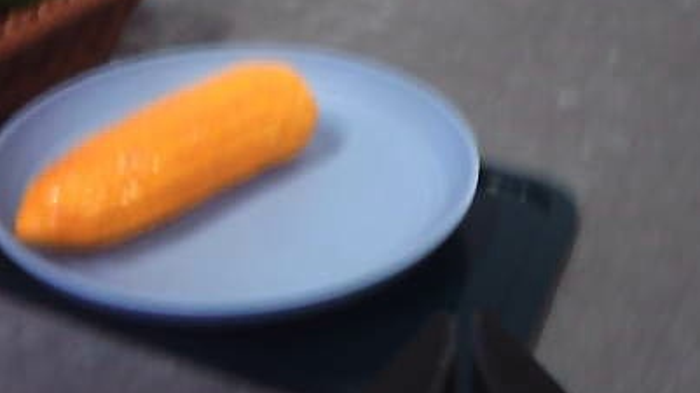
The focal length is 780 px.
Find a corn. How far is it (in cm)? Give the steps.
Position in the image: (213, 133)
Opposite edges: (16, 233), (308, 87)
Apparent size = sqrt((308 - 16)**2 + (233 - 87)**2) = 326 px
Real size ~ 13.3 cm
Distance = focal length * real size / apparent size = 780 * 13.3 / 326 = 31.8 cm
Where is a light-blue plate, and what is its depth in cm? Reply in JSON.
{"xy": [381, 186], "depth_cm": 36.3}
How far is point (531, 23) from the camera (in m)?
0.590
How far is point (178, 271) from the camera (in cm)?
30.0
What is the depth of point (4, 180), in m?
0.305
